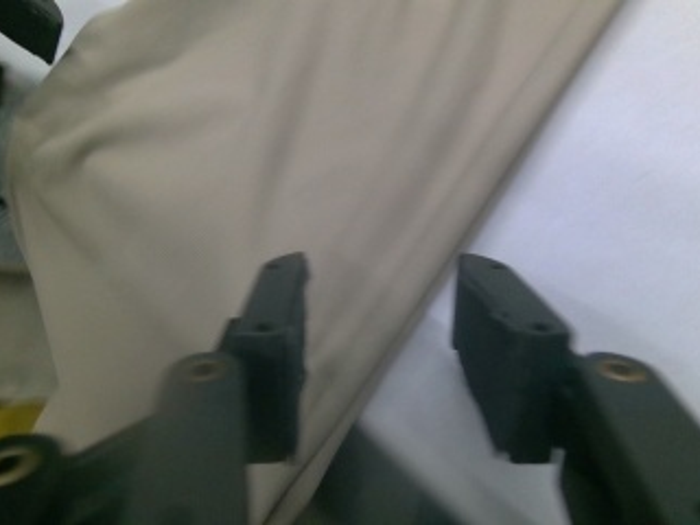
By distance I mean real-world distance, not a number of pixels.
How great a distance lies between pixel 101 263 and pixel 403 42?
0.432 feet

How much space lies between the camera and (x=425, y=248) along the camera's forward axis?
0.446ft

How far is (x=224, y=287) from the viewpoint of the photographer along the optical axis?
144 mm

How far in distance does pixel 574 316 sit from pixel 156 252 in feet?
0.419

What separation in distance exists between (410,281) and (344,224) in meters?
0.028

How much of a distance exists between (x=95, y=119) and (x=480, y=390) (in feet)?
0.580

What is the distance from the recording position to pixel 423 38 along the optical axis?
0.553 ft

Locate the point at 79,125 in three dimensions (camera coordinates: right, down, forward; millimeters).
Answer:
(-107, -54, 184)

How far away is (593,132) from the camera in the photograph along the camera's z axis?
0.140 metres

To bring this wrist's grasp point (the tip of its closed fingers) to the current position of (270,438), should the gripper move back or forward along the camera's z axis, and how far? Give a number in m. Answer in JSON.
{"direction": "back", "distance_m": 0.037}

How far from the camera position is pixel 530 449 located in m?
0.075

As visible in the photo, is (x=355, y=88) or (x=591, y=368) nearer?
(x=591, y=368)

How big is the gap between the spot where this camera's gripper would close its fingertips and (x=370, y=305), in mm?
23

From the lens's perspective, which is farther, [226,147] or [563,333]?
[226,147]

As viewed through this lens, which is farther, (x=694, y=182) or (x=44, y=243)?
(x=44, y=243)

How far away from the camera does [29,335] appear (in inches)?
9.07

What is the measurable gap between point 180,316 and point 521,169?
111mm

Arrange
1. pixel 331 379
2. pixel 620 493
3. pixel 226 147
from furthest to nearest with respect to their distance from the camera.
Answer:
pixel 226 147, pixel 331 379, pixel 620 493

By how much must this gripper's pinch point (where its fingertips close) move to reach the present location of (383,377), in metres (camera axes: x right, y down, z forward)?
(0.003, 0.025, 0.020)

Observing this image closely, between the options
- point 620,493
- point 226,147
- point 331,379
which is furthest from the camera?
point 226,147

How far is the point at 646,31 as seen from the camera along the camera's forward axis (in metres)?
0.161

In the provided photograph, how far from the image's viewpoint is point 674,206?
0.429 ft

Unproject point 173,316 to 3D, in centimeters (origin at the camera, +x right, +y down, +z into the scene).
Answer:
(-5.5, 1.7, 14.7)

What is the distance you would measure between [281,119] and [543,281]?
0.101 metres

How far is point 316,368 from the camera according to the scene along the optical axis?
0.132m

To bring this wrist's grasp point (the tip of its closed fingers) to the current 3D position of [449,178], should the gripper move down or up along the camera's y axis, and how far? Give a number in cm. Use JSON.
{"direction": "up", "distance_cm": 3.1}

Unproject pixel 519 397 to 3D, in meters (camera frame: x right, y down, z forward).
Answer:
(0.026, 0.020, 0.073)
